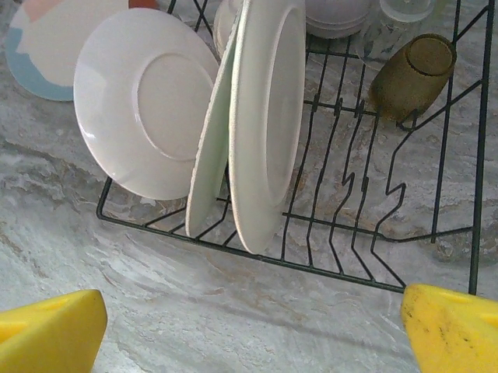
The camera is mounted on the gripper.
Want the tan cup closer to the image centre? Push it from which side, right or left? right
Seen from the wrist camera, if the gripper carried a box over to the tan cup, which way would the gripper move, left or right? right
